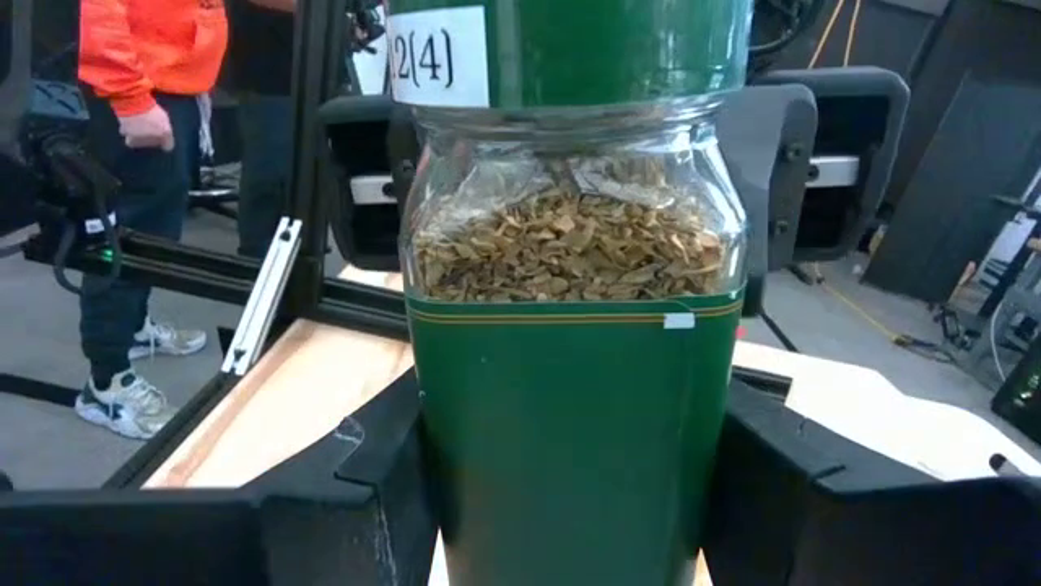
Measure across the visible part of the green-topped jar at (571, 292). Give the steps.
Real size ≈ 4.3 cm
Opposite edges: (405, 292), (744, 292)
Apparent size = 744 - 405 = 339 px
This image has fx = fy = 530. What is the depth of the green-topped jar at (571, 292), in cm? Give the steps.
Depth = focal length × real size / apparent size = 530 × 4.3 / 339 = 6.7 cm
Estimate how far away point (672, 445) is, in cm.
7.0
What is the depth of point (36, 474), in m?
1.209
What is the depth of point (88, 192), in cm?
50.7
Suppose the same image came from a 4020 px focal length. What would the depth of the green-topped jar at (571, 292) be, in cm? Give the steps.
Depth = focal length × real size / apparent size = 4020 × 4.3 / 339 = 51.0 cm
